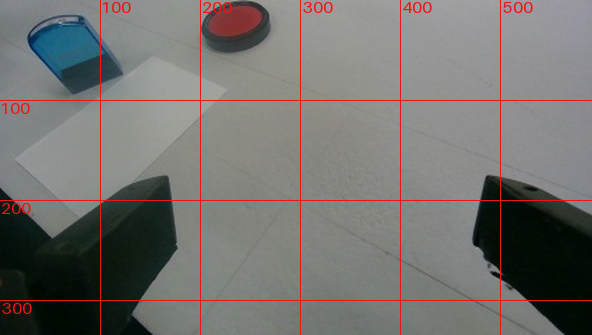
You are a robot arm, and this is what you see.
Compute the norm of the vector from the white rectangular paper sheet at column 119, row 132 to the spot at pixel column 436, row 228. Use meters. 0.251 m.
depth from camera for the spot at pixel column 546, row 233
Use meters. 0.067 m.
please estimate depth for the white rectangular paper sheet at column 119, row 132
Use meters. 0.252 m.
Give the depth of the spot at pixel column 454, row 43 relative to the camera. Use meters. 0.266 m.
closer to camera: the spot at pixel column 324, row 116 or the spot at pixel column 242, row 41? The spot at pixel column 324, row 116.
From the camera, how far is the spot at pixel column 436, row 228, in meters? 0.179 m.
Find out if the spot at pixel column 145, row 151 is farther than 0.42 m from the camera No.
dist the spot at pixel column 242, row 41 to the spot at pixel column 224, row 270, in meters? 0.208 m.
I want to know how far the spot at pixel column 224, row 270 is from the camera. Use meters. 0.181 m.
